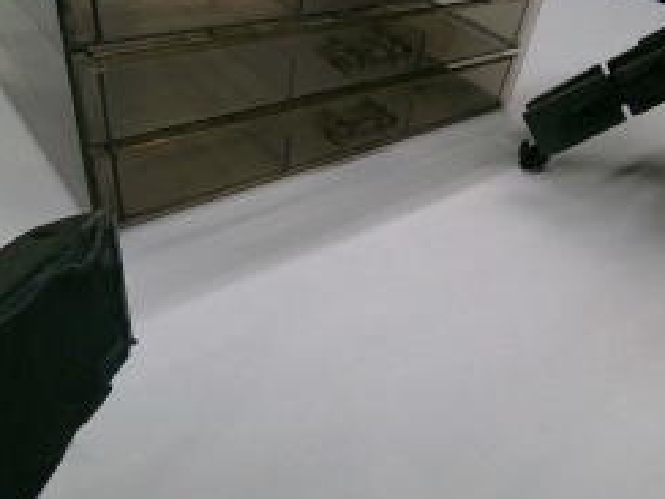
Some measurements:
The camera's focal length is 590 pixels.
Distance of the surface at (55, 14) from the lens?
It's about 170 millimeters away.
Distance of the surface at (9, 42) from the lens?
It's about 237 millimeters away.
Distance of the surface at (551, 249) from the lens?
It's about 247 millimeters away.
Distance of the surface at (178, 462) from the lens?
It's about 162 millimeters away.
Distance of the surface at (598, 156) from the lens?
It's about 309 millimeters away.
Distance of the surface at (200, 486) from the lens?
It's about 158 millimeters away.
